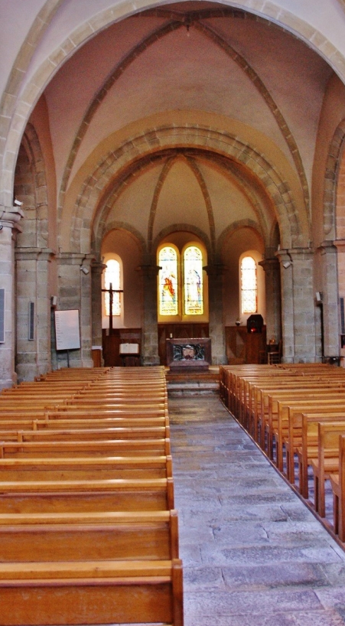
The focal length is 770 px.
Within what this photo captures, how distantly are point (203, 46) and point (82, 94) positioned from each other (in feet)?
10.2

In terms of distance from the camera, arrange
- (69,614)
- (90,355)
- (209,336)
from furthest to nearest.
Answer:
(209,336)
(90,355)
(69,614)

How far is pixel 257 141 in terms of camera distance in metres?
20.2

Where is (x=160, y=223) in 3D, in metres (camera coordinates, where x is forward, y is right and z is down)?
(28.25, -0.45, -3.33)

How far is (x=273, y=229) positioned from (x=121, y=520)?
2202 cm

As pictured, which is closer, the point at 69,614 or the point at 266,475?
the point at 69,614

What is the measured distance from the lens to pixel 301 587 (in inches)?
180

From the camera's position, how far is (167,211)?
2820 cm

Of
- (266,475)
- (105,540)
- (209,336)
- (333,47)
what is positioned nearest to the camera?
(105,540)

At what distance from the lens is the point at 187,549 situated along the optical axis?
540cm

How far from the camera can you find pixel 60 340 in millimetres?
17934

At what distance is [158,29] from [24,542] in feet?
52.0

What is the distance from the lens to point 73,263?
1924 cm

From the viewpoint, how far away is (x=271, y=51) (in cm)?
1738

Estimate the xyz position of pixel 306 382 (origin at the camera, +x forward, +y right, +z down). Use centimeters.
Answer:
(1078, 187, 96)

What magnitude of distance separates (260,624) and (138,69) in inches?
637

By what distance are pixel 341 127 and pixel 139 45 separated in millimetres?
4998

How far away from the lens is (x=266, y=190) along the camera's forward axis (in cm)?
2052

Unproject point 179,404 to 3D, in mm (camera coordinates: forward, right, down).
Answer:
(16156, 147, 1886)

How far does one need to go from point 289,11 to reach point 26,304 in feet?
26.2

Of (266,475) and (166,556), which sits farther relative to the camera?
(266,475)

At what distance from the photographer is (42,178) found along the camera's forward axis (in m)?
17.0

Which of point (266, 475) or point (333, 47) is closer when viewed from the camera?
point (266, 475)
